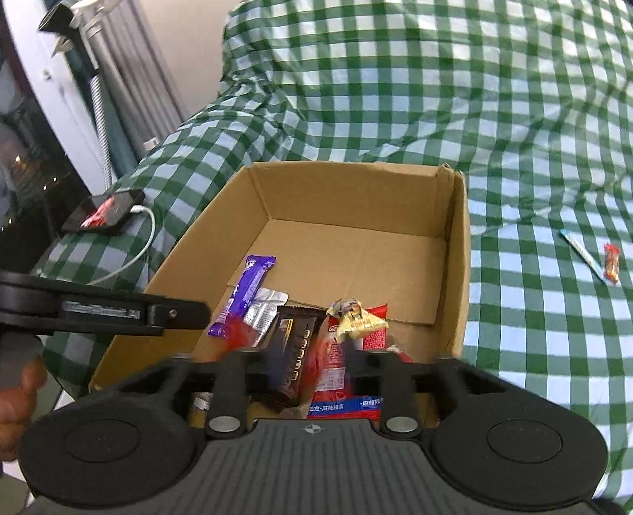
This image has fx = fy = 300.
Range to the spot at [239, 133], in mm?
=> 511
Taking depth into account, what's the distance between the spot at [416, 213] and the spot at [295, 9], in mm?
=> 507
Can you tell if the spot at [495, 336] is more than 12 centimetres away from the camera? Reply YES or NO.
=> YES
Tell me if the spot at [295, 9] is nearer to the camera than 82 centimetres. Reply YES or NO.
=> YES
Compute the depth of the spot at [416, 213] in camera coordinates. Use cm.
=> 35.2
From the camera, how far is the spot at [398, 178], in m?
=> 0.327
